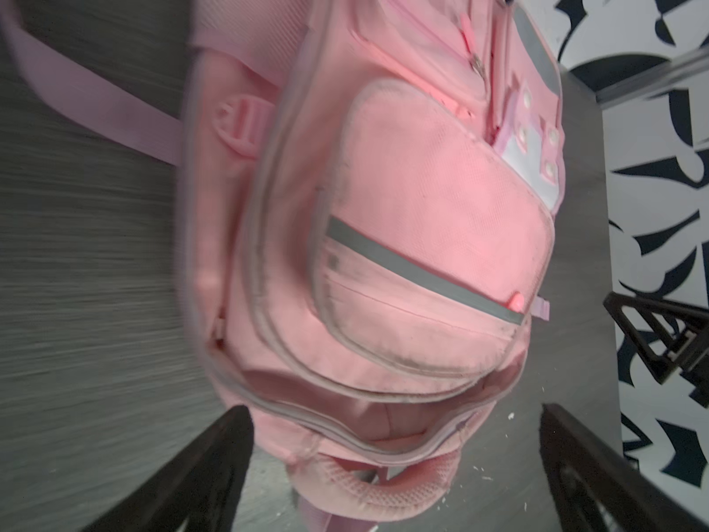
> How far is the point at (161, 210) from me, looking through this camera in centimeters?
Around 19.2 cm
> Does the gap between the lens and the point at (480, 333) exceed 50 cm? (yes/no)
No
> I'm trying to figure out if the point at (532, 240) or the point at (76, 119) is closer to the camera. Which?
The point at (76, 119)
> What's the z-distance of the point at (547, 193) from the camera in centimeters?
Around 25.8 cm
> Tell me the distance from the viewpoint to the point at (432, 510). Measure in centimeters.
Around 28.9 cm
